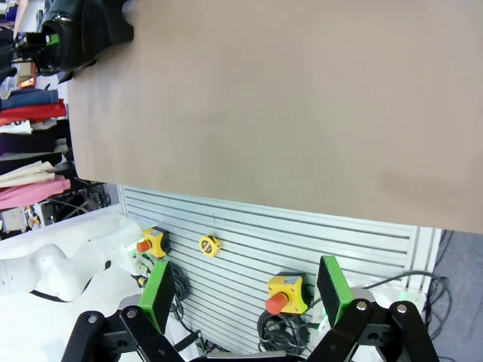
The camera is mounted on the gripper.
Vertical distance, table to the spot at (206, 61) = 0 cm.
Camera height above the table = 35 cm.
